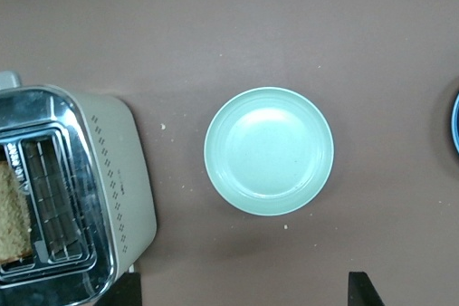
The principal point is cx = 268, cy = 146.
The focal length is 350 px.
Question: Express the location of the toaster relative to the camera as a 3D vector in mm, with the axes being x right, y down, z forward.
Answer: -212, -4, 372

